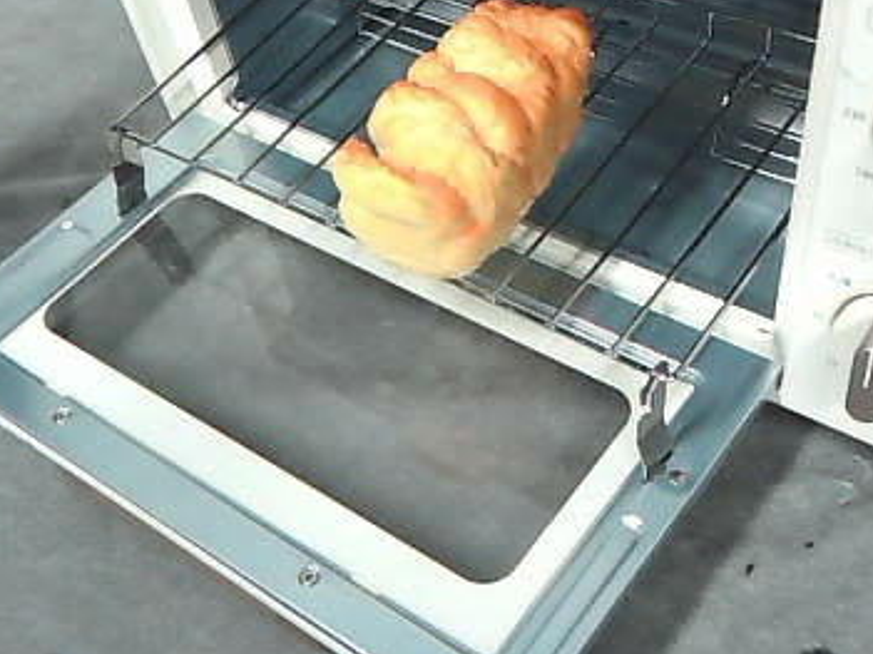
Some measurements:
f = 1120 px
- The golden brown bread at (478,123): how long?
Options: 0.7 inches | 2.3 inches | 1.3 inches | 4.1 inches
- 4.1 inches
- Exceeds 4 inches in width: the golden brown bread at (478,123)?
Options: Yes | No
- No
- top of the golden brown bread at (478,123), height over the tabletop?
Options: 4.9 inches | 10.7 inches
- 4.9 inches
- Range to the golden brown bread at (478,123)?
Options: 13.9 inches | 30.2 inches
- 13.9 inches
